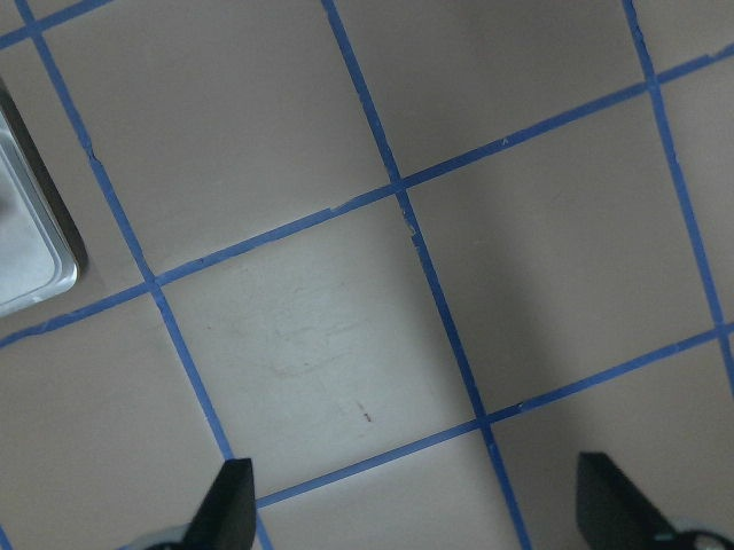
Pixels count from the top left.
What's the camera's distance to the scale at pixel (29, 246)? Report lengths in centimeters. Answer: 44.3
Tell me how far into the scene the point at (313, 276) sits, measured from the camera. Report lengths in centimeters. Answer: 48.7
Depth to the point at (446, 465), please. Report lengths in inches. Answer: 20.3
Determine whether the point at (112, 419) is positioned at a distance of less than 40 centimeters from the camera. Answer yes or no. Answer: No
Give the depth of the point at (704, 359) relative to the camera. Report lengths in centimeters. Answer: 50.4
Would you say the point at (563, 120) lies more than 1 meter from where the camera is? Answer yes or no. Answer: No
